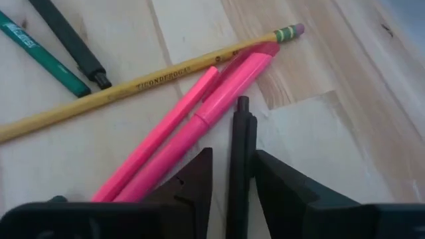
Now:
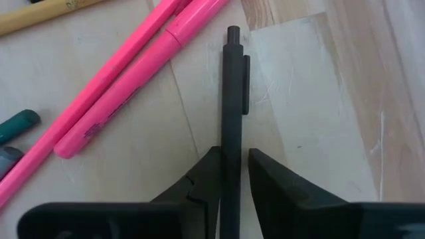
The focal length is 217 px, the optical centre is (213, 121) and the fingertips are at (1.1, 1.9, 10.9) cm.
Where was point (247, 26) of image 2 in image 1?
[266, 106]
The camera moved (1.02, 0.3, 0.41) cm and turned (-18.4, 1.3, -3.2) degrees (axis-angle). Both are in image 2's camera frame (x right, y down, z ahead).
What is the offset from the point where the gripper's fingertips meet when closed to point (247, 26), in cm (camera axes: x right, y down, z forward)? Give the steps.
Match in image 1: (266, 106)
Lens distortion: small
Corrected for the turn = (266, 106) rotated by (18.4, -1.3, 3.2) degrees = (267, 35)
Disparity in x = 267 - 247 = 20 px
Pixels from centre = 267 - 213 = 54 px
Depth = (focal length * move right - pixels from centre * move ahead) / disparity = (217 * 1.02 - 54 * 0.41) / 20 = (221.34 - 22.14) / 20 = 199.2 / 20 = 10.0 cm
Right of the camera = (x - centre x) * depth / focal length = (247 - 213) * 10.0 / 217 = 1.6 cm
Down from the camera = (y - centre y) * depth / focal length = (26 - 121) * 10.0 / 217 = -4.4 cm
Offset = (right, down, depth) - fingertips = (1.6, -4.4, 10.0) - (1.1, 1.9, 10.9) = (0.5, -6.3, -0.9) cm
Between the fingers? no
